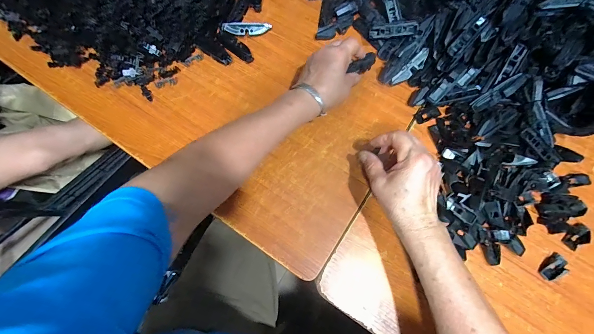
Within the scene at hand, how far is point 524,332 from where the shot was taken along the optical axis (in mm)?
342

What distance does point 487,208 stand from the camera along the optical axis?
14.75 inches

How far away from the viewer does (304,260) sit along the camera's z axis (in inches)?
14.29

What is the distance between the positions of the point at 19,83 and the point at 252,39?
2.683ft

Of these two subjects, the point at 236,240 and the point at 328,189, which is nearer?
the point at 328,189

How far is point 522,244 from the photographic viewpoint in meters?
0.368

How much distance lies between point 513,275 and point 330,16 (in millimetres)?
482

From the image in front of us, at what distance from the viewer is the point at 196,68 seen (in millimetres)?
458

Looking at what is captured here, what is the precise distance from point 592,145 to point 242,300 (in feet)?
1.991

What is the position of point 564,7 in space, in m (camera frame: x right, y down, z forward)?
(0.354, -0.211, 0.357)

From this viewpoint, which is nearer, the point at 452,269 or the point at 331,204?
the point at 452,269

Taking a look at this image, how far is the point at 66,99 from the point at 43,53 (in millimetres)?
99

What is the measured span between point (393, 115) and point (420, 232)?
8.23 inches

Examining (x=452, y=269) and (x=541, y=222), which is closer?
(x=452, y=269)

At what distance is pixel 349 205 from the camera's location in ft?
1.267

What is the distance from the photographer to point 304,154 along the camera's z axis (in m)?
0.411

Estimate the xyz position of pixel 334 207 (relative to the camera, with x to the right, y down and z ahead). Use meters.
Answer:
(0.054, 0.058, 0.386)

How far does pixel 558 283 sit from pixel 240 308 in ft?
1.487

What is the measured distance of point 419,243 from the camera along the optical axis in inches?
11.30

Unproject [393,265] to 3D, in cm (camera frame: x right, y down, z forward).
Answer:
(12.8, 13.1, 35.9)

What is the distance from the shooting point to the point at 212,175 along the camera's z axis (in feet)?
0.978
